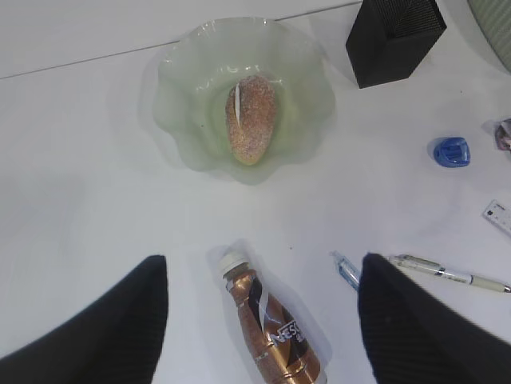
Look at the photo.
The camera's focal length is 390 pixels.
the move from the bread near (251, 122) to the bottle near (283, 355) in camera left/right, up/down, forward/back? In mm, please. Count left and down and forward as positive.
(-32, +239, -67)
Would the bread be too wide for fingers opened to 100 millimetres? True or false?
false
